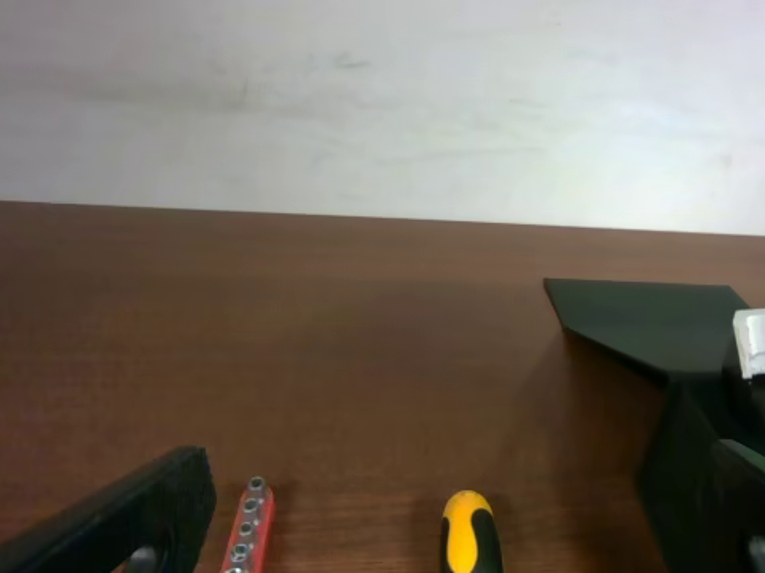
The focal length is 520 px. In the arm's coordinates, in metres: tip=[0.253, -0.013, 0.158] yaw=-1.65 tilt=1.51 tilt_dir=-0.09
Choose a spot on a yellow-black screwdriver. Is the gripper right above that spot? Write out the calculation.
Yellow-black screwdriver: at (470, 546)
Going straight down, the gripper lands: below the picture
Offset right in the picture ≈ 0.020 m
Offset up in the picture ≈ 0.078 m
Picture right, in the arm's axes = (cos(yaw), sin(yaw)) = (cos(-1.65), sin(-1.65)) = (-0.079, -0.997)
Picture up, in the arm's axes = (-sin(yaw), cos(yaw)) = (0.997, -0.079)
Move = offset right × picture right + offset up × picture up = 0.020 × (-0.079, -0.997) + 0.078 × (0.997, -0.079) = (0.076, -0.026) m
New position = tip + move = (0.253, -0.013) + (0.076, -0.026) = (0.329, -0.039) m
Length of the move = √(0.076² + (-0.026)²) = 0.080 m
Lined up (within 0.02 m)? 0.080 ≥ 0.02, so no
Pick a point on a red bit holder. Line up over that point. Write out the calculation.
Red bit holder: at (255, 514)
Going straight down, the gripper lands: below the picture
Offset right in the picture ≈ -0.085 m
Offset up in the picture ≈ 0.098 m
Picture right, in the arm's axes = (cos(yaw), sin(yaw)) = (cos(-1.65), sin(-1.65)) = (-0.079, -0.997)
Picture up, in the arm's axes = (-sin(yaw), cos(yaw)) = (0.997, -0.079)
Move = offset right × picture right + offset up × picture up = -0.085 × (-0.079, -0.997) + 0.098 × (0.997, -0.079) = (0.104, 0.077) m
New position = tip + move = (0.253, -0.013) + (0.104, 0.077) = (0.357, 0.064) m
Length of the move = √(0.104² + 0.077²) = 0.129 m
Lined up before the move (within 0.02 m)? 0.129 ≥ 0.02, so no
